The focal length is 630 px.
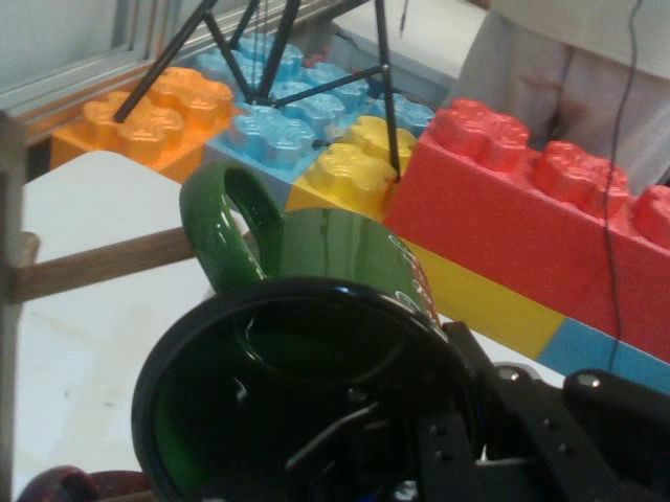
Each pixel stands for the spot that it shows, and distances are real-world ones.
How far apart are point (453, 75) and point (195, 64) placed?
51.4 cm

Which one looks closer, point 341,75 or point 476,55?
point 476,55

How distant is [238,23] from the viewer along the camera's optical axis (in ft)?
3.653

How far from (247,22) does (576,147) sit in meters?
0.601

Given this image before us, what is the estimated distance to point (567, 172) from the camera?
864mm

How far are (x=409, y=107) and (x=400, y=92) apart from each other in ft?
0.245

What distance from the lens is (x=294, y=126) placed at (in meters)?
1.046

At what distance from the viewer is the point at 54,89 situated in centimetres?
84.6

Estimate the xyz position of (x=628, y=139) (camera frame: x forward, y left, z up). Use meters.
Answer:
(0.994, -0.455, 0.172)

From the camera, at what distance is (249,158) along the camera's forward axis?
979 millimetres

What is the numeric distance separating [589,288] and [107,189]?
654 millimetres

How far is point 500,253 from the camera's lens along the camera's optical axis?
2.999ft

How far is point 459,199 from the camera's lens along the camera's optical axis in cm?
89.1

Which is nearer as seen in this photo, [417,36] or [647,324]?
[647,324]

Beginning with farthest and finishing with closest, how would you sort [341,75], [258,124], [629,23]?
1. [341,75]
2. [258,124]
3. [629,23]

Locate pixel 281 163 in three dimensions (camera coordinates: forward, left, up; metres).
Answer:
(0.987, 0.085, 0.135)

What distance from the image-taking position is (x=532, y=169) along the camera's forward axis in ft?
3.024
